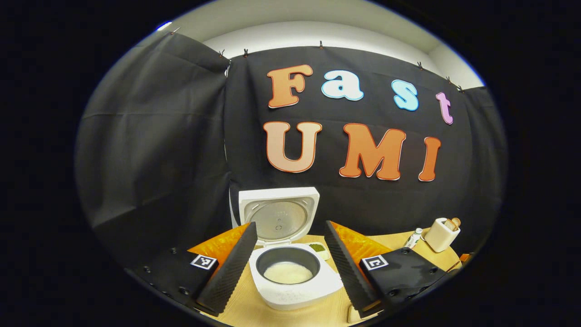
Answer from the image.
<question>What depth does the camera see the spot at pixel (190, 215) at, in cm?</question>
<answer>56.6</answer>
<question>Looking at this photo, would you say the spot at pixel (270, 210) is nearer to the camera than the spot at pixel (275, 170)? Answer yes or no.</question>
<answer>Yes.</answer>
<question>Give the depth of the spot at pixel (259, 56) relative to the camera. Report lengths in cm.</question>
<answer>70.9</answer>
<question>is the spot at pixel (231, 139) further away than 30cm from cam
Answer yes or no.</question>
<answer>Yes.</answer>
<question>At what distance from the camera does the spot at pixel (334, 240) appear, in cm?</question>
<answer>10.8</answer>
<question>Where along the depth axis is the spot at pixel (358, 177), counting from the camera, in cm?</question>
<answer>69.5</answer>
